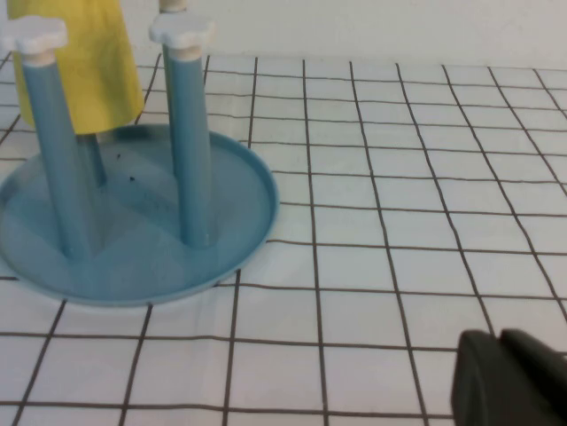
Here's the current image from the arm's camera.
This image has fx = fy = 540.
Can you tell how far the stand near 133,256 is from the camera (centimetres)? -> 32.7
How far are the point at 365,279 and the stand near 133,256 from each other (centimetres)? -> 14.1
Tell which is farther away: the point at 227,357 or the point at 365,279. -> point at 365,279
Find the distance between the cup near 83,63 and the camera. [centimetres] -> 30.7
